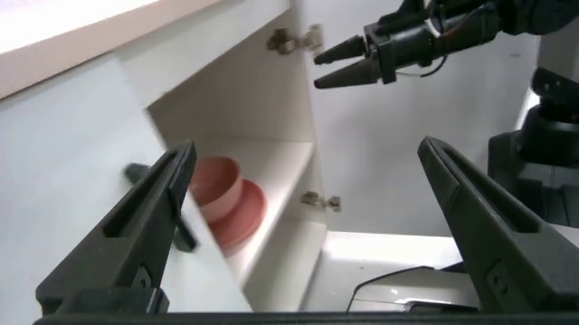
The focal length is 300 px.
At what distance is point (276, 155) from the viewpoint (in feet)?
2.152

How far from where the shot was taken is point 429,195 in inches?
27.71

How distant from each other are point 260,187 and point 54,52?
44.2cm

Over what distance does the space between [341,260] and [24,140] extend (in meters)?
0.833

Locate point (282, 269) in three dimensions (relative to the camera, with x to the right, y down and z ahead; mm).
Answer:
(-14, 256, 743)

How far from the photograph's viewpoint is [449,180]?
0.109 meters

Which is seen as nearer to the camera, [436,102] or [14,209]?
[14,209]

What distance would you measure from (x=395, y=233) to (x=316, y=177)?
0.901 ft

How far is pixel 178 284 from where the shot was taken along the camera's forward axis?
0.267 metres

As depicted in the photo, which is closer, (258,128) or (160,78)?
(160,78)

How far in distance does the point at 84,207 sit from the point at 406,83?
54.6 centimetres

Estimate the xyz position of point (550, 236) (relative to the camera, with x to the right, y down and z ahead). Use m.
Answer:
(0.070, 0.018, 0.078)

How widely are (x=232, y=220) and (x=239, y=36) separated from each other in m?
0.291

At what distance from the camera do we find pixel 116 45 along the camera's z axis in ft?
0.627

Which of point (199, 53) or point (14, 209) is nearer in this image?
point (14, 209)

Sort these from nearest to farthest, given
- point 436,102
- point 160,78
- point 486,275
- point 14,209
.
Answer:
point 486,275
point 14,209
point 160,78
point 436,102

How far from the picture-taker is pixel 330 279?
2.734ft

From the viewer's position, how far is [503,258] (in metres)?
0.082

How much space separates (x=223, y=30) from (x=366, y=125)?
392 mm

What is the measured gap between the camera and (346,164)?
69.4 centimetres

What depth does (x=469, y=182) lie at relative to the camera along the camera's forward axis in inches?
3.99

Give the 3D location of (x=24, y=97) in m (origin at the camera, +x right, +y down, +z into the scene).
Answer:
(-0.136, -0.036, 0.152)

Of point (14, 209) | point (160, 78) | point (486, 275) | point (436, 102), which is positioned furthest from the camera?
point (436, 102)
